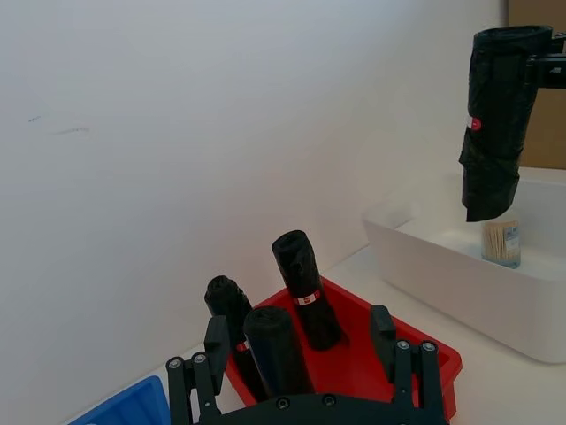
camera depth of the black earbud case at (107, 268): black earbud case not found
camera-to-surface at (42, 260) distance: 42 cm
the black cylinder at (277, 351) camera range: 28 cm
